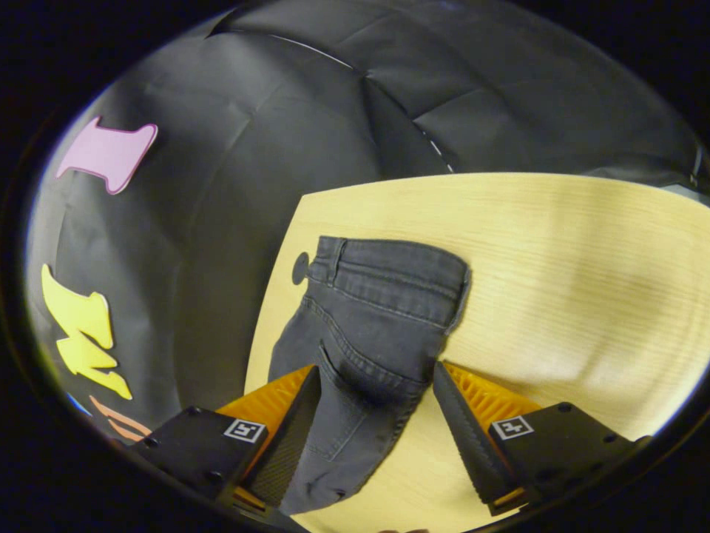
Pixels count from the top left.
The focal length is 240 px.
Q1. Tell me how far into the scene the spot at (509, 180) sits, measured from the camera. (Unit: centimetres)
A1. ~13.1 cm

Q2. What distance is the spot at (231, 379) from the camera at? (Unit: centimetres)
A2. ~47.9 cm

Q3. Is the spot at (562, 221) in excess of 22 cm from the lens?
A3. no

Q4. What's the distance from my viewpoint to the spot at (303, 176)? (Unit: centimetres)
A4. ~49.7 cm

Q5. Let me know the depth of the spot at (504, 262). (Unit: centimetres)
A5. ~12.2 cm

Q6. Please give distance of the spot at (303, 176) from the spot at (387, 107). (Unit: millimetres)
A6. ~334 mm

